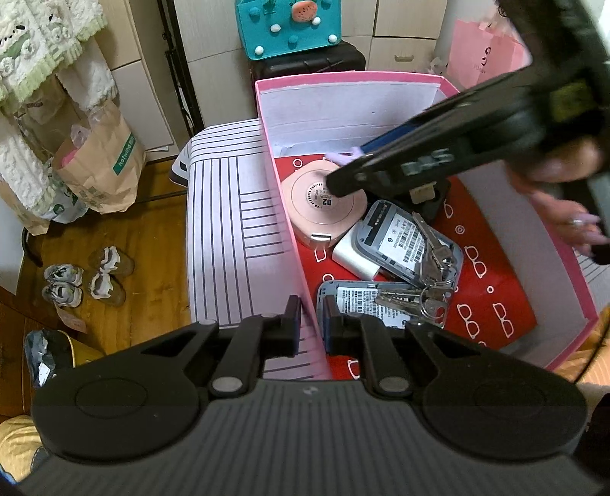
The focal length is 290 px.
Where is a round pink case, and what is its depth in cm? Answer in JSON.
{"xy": [324, 206], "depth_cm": 24.9}
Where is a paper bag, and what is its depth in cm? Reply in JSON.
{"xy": [99, 164], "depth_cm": 73.0}
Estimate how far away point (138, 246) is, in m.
1.016
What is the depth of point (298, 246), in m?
0.261
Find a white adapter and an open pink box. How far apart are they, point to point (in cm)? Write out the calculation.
White adapter: pixel (355, 260), depth ≈ 23.3 cm
Open pink box: pixel (381, 78), depth ≈ 25.2 cm
Difference in the image plane ≈ 18.3 cm
Depth difference = 25.2 - 23.3 = 1.9 cm
Straight-line distance = √(difference in the image plane² + depth difference²) = √(18.3² + 1.9²) = 18.4 cm
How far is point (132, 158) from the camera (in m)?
0.876
